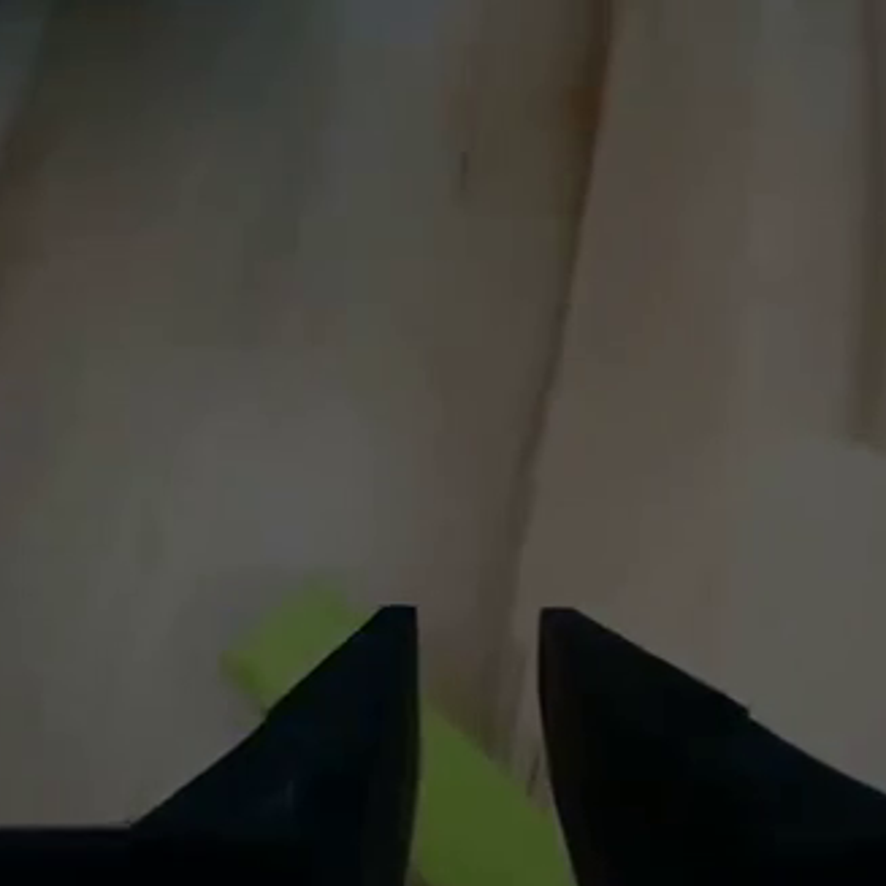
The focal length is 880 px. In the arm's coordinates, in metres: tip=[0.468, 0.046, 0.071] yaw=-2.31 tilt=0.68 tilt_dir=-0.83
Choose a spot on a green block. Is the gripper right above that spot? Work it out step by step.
Green block: pixel (489, 841)
Where the gripper would land: (422, 699)
Gap right in the picture ≈ 0.011 m
Gap up in the picture ≈ -0.027 m
Picture right, in the arm's axes = (cos(yaw), sin(yaw)) = (cos(-2.31), sin(-2.31)) = (-0.674, -0.739)
Picture up, in the arm's axes = (-sin(yaw), cos(yaw)) = (0.739, -0.674)
Move = gap right × picture right + gap up × picture up = 0.011 × (-0.674, -0.739) + (-0.027) × (0.739, -0.674) = (-0.027, 0.010) m
New position = tip + move = (0.468, 0.046) + (-0.027, 0.010) = (0.441, 0.056) m
Distance to move = √((-0.027)² + 0.010²) = 0.029 m
Lined up (within 0.02 m)? 0.029 ≥ 0.02, so no
